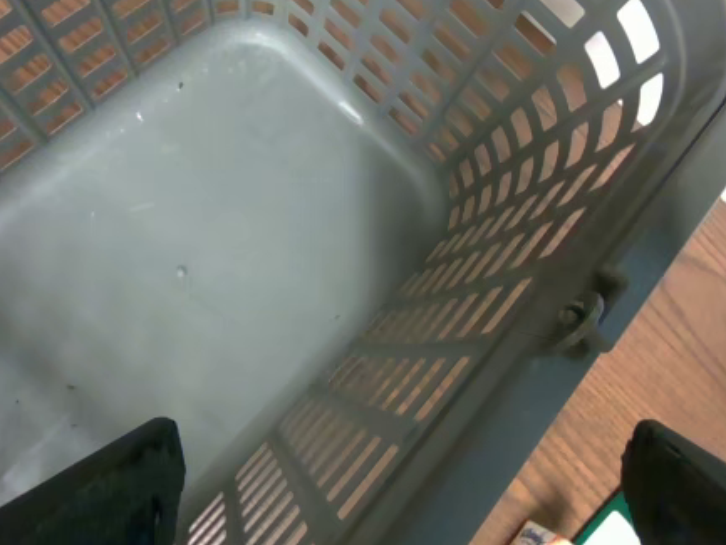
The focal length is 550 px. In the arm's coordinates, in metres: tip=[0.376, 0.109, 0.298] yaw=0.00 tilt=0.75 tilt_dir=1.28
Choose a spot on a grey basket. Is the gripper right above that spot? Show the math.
Grey basket: pixel (279, 255)
Spot straight below the gripper: (286, 412)
Error right in the image ≈ -0.010 m
Error up in the image ≈ 0.105 m
Image right, in the arm's axes = (cos(yaw), sin(yaw)) = (cos(0.00), sin(0.00)) = (1.000, 0.000)
Image up, in the arm's axes = (-sin(yaw), cos(yaw)) = (0.000, 1.000)
Move = error right × image right + error up × image up = -0.010 × (1.000, 0.000) + 0.105 × (0.000, 1.000) = (-0.010, 0.105) m
Target = tip + move = (0.376, 0.109) + (-0.010, 0.105) = (0.366, 0.214) m
Distance to move = √((-0.010)² + 0.105²) = 0.105 m
Lined up (within 0.02 m)? 0.105 ≥ 0.02, so no
